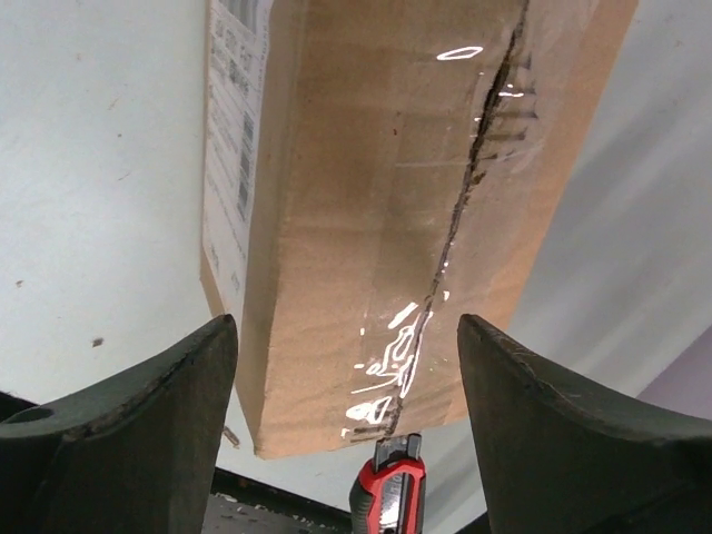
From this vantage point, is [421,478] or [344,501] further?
[344,501]

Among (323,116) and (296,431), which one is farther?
(296,431)

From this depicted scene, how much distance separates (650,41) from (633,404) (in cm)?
35.0

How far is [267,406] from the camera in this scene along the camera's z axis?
15.2 cm

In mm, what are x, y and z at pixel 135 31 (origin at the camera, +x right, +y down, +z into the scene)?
(-85, -90, 182)

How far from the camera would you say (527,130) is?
134mm

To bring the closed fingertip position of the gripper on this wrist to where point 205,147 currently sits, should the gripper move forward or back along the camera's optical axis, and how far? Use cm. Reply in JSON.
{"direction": "forward", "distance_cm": 5.9}

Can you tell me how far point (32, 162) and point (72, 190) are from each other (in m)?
0.02

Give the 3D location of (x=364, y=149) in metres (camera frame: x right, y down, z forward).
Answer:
(0.002, -0.029, 0.118)

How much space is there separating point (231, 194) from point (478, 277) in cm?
8.7

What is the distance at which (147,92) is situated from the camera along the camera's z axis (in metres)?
0.19

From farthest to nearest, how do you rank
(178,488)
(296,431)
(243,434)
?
(243,434), (296,431), (178,488)

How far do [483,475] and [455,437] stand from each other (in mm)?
412

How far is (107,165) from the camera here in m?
0.20

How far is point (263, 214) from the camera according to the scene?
13.2cm

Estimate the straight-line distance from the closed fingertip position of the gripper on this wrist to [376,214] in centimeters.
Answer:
3.9

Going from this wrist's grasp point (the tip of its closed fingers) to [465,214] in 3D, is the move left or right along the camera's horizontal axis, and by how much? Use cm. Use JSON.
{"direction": "right", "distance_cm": 3.5}

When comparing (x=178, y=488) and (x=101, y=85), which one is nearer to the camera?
(x=178, y=488)

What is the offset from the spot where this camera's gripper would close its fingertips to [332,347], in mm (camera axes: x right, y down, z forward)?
(-5, 7, -2)

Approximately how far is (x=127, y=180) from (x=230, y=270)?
3.08 inches

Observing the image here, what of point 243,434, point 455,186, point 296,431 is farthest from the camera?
point 243,434

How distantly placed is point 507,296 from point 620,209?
0.33 m

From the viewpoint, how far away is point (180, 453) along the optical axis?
0.10m

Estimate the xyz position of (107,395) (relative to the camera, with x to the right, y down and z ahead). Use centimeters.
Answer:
(-4.5, 2.3, 8.5)

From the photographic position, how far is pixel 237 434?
0.33m

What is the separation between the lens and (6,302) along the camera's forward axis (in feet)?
0.69

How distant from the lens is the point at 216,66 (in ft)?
0.59
